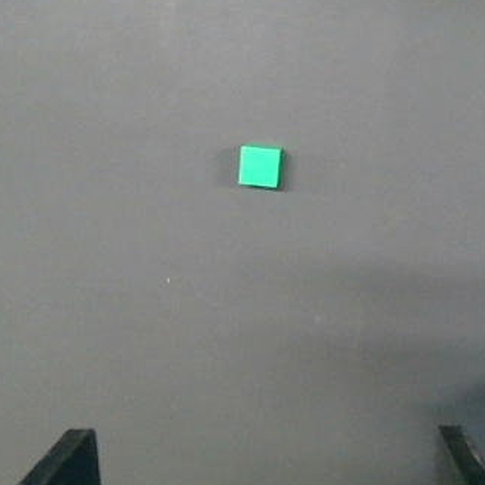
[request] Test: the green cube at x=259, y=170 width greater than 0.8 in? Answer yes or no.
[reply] Yes
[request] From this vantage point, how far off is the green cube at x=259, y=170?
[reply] Approximately 54 cm
